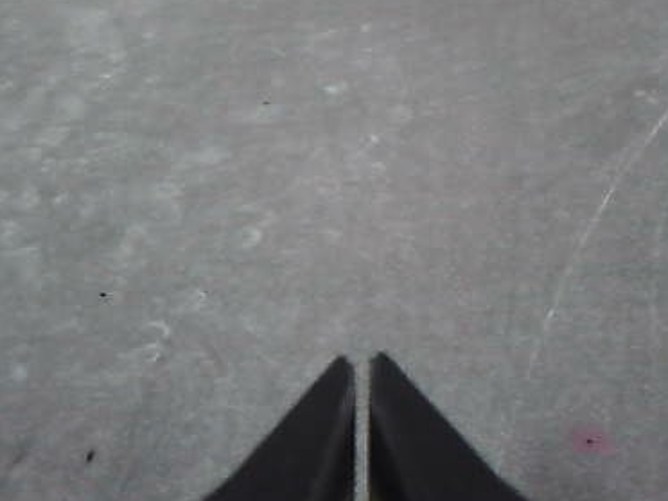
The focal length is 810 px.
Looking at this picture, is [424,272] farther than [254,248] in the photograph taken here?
No

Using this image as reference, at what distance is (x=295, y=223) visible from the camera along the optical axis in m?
0.36

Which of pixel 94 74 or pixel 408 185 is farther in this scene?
pixel 94 74

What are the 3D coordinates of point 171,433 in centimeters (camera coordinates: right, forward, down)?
(-5.2, 26.9, 5.9)

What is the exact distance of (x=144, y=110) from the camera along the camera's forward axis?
1.520ft

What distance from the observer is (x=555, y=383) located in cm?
26.7

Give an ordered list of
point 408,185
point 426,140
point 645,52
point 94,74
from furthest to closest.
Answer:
point 94,74, point 645,52, point 426,140, point 408,185

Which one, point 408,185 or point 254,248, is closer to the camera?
point 254,248

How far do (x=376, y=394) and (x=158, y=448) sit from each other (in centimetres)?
17.3

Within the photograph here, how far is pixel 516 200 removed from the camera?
13.76 inches

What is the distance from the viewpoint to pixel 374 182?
374 millimetres

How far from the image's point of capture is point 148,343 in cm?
30.7

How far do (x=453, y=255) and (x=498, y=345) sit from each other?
0.05 meters

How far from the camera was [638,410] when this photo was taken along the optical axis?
25.5 centimetres

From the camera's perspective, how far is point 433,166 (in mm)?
379

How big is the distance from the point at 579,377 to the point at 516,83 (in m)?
0.21

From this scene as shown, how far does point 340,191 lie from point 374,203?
2.0cm

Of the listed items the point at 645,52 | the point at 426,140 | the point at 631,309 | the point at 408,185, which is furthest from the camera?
the point at 645,52

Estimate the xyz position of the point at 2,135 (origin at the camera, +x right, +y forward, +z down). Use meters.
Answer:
(-0.187, 0.461, -0.065)

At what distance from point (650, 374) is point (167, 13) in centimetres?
44.5

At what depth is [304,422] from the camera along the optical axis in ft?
0.33

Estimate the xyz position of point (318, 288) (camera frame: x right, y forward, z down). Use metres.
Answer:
(-0.006, 0.320, 0.015)

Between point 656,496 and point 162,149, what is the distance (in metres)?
0.29
